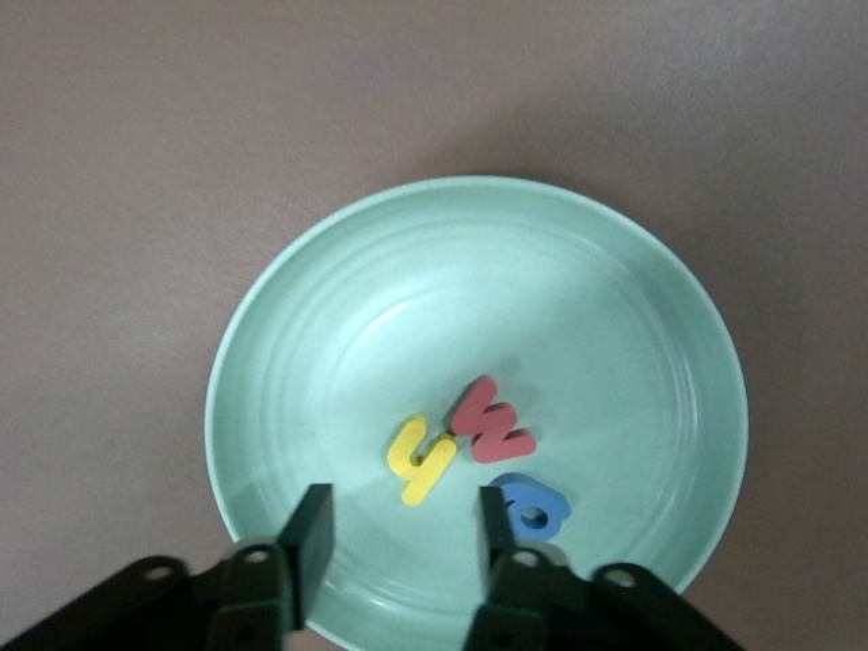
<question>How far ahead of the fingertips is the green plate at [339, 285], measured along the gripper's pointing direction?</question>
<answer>About 4.3 centimeters.</answer>
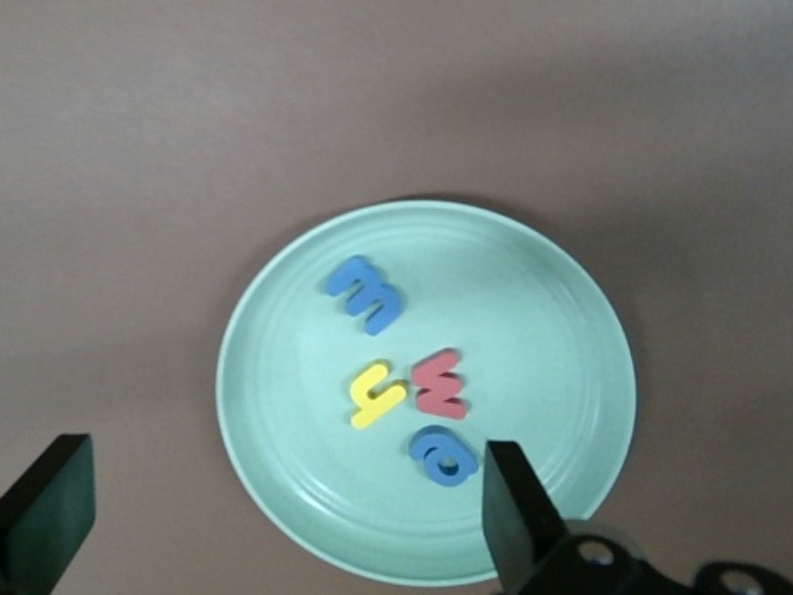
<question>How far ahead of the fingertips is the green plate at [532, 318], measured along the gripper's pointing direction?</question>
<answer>About 16.1 centimeters.</answer>
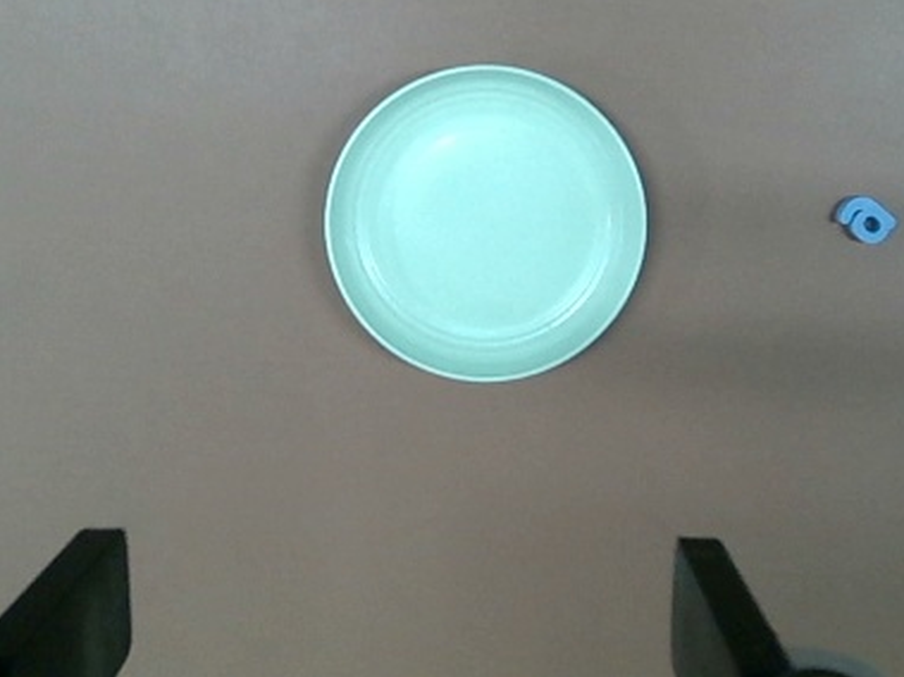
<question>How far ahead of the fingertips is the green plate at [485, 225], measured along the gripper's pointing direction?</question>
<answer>About 43.8 centimeters.</answer>
